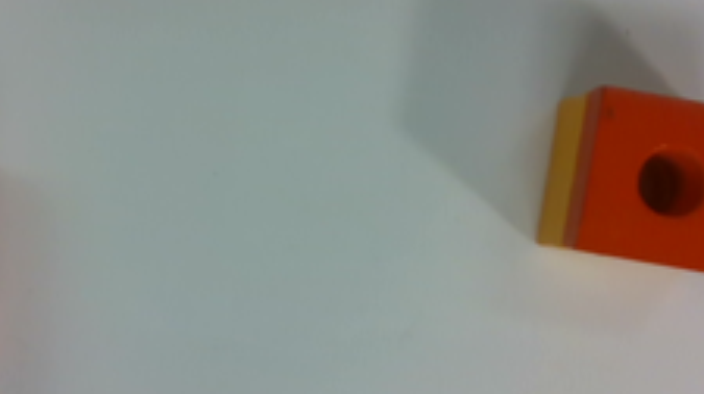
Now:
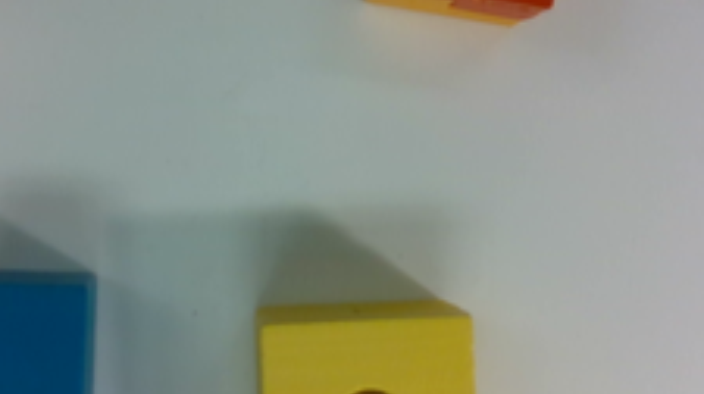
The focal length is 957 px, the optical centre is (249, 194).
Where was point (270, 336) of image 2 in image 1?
out of view
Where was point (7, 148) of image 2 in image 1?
[191, 389]
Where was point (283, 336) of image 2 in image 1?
out of view
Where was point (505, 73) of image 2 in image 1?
[678, 313]
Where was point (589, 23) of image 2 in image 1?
out of view
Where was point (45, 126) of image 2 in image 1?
[227, 367]
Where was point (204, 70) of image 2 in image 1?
[381, 311]
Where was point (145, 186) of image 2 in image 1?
out of view
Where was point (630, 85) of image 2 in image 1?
out of view
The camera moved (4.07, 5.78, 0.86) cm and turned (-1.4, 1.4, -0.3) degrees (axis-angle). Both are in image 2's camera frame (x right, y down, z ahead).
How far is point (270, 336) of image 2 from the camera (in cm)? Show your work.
In image 1: out of view, so can't triangulate
Estimated depth ≈ 22.2 cm
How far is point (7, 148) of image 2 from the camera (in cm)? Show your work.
In image 1: (191, 389)
Lens distortion: small
With the camera's turn undone = (191, 389) rotated by (1.4, -1.4, 0.3) degrees = (167, 365)
Disparity in y = 365 - 148 = 217 px
Pixels from centre = 365 - 194 = 171 px
Depth = (focal length × move down - pixels from centre × move ahead) / disparity = (957 × 5.78 - 171 × 0.86) / 217 = (5531.46 - 147.06) / 217 = 5384.4 / 217 = 24.8 cm
